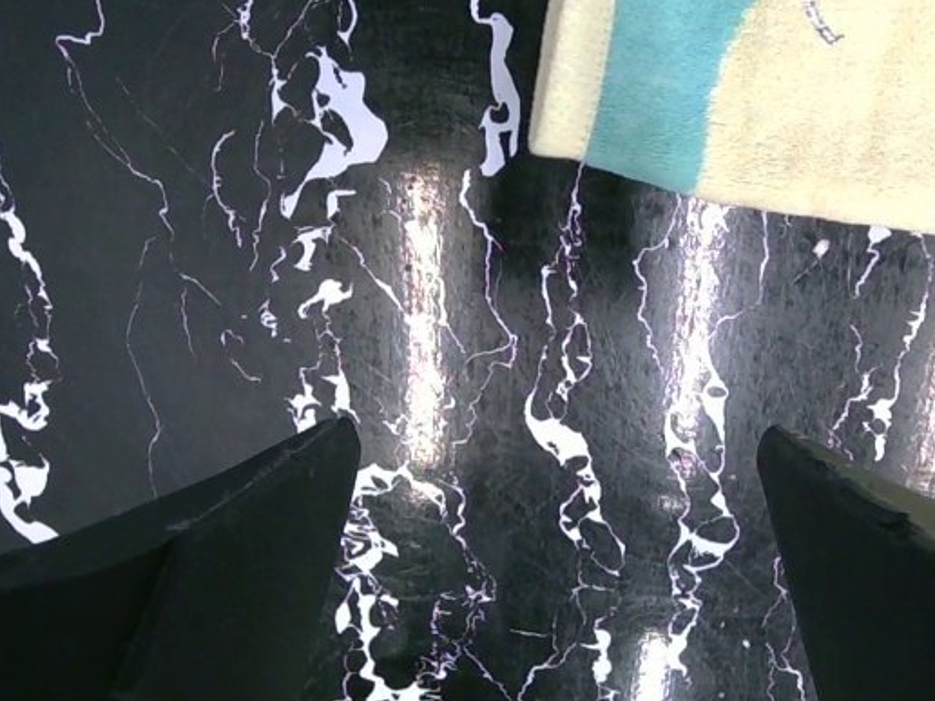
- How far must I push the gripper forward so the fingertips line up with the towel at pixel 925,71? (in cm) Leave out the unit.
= 13.6
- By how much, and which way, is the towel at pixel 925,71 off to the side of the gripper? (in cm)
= right: 11.7
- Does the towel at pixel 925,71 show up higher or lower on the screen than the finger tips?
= higher
